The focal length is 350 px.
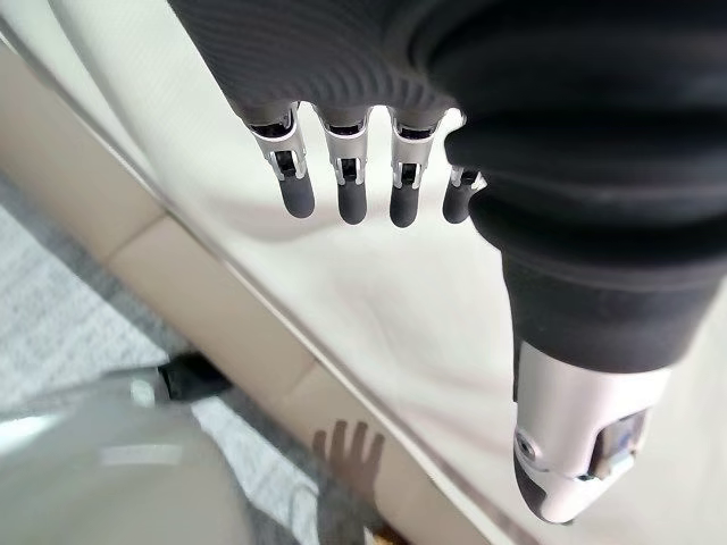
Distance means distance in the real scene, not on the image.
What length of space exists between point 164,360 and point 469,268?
1.614ft

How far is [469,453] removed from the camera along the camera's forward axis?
0.400m

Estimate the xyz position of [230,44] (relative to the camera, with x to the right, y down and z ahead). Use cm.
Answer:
(-2.9, -5.1, 7.4)

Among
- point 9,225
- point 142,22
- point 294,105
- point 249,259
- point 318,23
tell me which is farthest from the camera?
point 9,225

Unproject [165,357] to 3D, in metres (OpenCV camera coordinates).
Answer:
(-0.325, 0.103, 0.564)

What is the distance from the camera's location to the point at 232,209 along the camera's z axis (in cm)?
32.0

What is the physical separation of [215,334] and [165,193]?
0.154 m

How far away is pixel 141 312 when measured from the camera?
55.8 cm

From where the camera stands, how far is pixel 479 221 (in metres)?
0.070

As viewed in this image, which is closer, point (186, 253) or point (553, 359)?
point (553, 359)

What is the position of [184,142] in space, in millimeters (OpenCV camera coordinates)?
(-153, -123, 292)

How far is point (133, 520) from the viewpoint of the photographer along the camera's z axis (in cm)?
20.8

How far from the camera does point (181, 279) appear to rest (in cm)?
38.4

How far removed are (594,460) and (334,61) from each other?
94 millimetres

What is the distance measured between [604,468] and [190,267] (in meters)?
0.401

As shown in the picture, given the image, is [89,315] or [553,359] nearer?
[553,359]

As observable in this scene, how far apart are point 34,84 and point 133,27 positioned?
0.166 m

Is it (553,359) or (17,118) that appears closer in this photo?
(553,359)

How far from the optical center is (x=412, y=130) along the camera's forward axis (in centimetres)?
13.3

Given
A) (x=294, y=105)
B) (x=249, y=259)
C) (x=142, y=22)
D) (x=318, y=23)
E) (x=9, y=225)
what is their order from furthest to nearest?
1. (x=9, y=225)
2. (x=249, y=259)
3. (x=142, y=22)
4. (x=294, y=105)
5. (x=318, y=23)

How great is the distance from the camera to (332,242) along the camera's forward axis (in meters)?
0.315

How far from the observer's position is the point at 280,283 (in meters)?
0.364

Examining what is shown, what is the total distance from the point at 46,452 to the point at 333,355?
0.243 m
